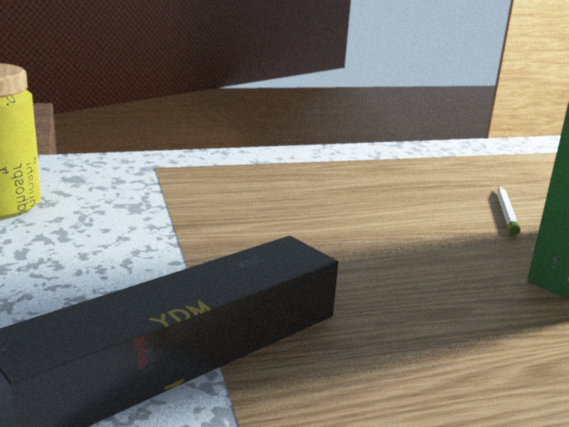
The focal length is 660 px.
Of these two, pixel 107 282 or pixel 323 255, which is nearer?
pixel 323 255

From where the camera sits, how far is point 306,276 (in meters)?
0.381

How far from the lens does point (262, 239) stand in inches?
20.12

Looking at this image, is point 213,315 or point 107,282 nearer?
point 213,315

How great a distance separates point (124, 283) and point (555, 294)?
29.6cm

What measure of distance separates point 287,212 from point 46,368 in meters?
0.306

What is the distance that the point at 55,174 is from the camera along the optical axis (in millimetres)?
618

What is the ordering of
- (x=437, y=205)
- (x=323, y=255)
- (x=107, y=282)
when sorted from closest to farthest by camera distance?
(x=323, y=255) → (x=107, y=282) → (x=437, y=205)

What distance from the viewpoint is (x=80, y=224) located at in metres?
0.518

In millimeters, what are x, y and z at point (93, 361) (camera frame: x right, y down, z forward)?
(-87, 67, 299)

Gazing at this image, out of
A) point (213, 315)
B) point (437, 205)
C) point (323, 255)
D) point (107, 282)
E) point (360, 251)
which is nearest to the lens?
point (213, 315)

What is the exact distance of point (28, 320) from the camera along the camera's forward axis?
318 mm

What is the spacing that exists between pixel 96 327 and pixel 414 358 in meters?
0.178

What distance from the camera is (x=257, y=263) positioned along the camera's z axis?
38.6cm

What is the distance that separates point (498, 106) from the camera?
1981mm

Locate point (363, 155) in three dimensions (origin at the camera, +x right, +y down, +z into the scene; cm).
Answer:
(8.8, -6.4, 72.7)

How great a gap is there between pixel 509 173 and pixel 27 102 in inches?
18.89

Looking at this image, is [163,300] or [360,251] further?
[360,251]

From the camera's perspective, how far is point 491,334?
0.404 meters

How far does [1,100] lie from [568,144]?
39.9 centimetres

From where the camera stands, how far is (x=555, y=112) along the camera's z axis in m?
2.053

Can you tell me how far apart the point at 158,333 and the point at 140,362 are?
1.6cm

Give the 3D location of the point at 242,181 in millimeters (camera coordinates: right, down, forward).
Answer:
(-40, -30, 626)
